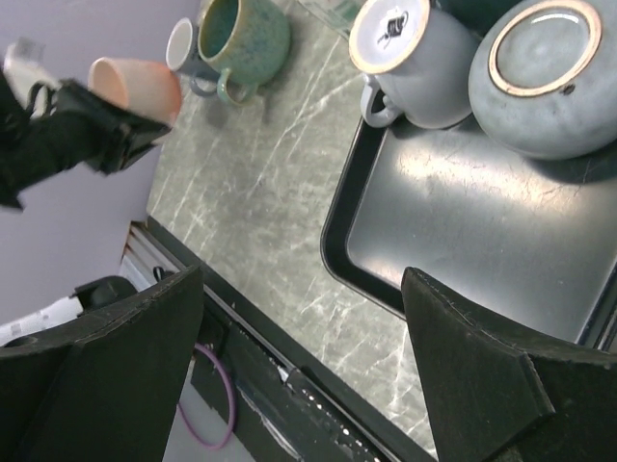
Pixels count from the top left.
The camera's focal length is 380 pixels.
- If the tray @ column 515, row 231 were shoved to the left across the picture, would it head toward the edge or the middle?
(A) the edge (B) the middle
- B
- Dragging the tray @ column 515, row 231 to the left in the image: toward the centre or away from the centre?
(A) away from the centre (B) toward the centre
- B
